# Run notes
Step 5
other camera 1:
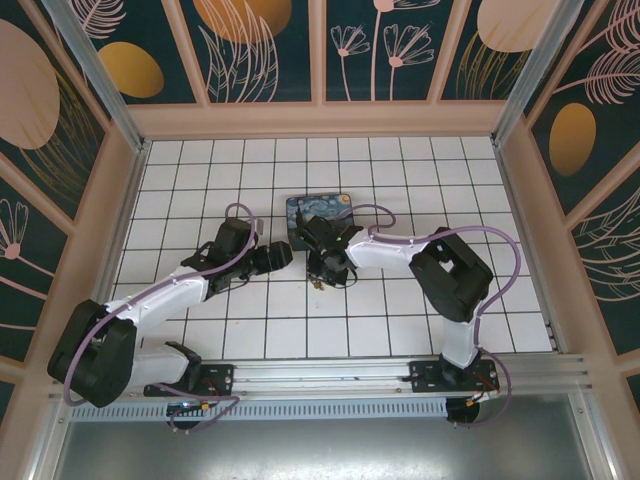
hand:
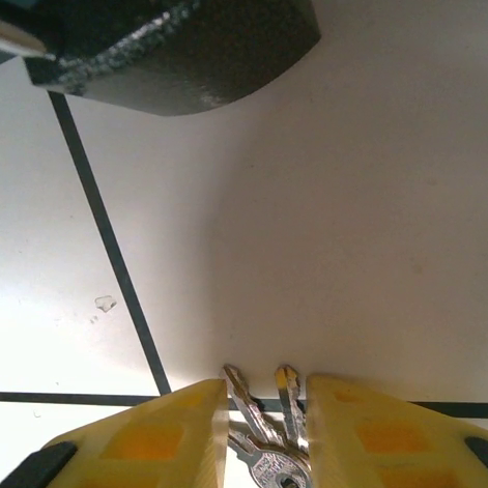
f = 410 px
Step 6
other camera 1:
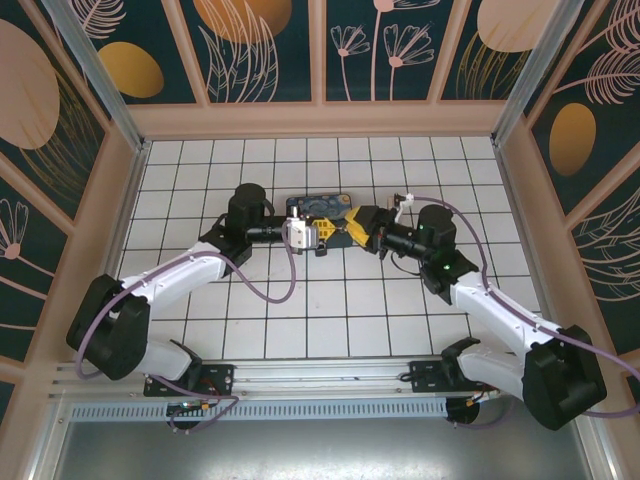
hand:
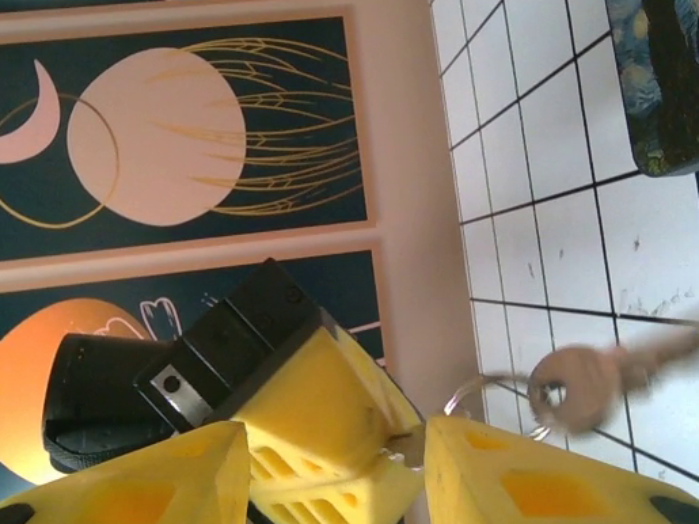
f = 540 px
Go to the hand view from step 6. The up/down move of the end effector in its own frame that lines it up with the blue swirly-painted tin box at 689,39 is 5.3 cm up.
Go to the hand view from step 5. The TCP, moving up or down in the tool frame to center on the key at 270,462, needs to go 2.3 cm down.
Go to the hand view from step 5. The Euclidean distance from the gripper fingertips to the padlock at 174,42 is 7.5 cm.
